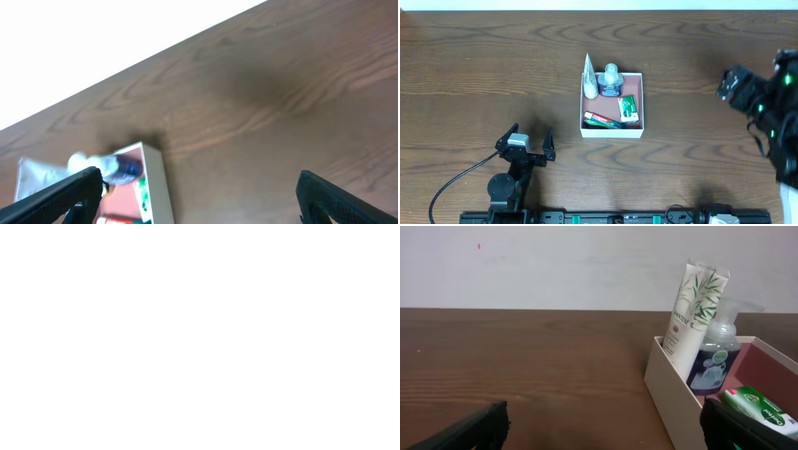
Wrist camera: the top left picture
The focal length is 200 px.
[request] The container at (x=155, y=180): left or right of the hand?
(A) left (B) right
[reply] A
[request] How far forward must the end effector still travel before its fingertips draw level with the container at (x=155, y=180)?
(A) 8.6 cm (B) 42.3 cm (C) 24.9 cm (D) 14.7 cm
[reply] C
